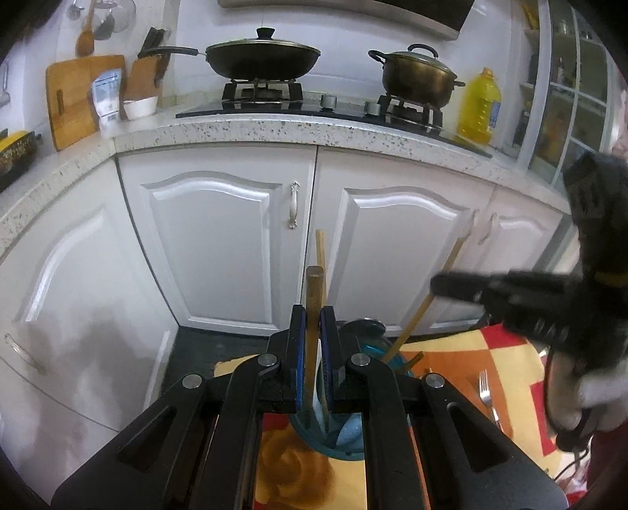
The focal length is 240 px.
Operator: At what distance from the camera does the teal utensil cup seen at (345, 443) appear?
[1] 29.0 cm [2] 16.0 cm
Robot: 2
Operator: Tell which is farther away: the yellow oil bottle seen at (479, 106) or the metal fork seen at (485, 392).
[1] the yellow oil bottle [2] the metal fork
Robot: 1
Operator: Along the viewing direction, how far away is the surface at (182, 244)?
[1] 55.3 cm [2] 39.0 cm
Robot: 1
Operator: Distance of the surface at (301, 212) from the lens?
[1] 92.8 cm [2] 50.2 cm
Robot: 2
Operator: The surface at (187, 349) — depth?
[1] 712.1 cm [2] 338.5 cm [3] 76.5 cm [4] 161.0 cm
Robot: 3
